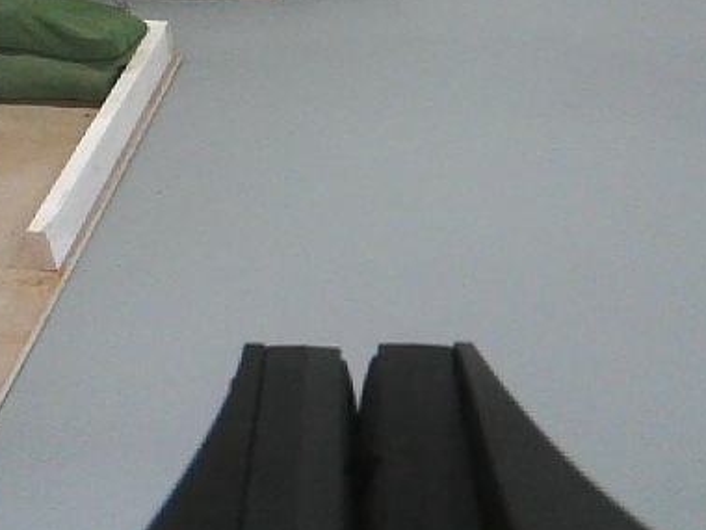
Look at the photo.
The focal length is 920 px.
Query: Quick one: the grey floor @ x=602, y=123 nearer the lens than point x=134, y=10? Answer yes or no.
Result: yes
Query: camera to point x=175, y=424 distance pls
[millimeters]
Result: 1260 mm
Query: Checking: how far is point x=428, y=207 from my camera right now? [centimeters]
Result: 157.5 cm
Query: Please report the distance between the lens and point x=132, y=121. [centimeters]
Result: 172.1 cm
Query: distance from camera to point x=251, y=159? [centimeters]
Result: 168.9 cm
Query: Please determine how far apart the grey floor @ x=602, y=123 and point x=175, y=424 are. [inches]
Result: 39.0 in
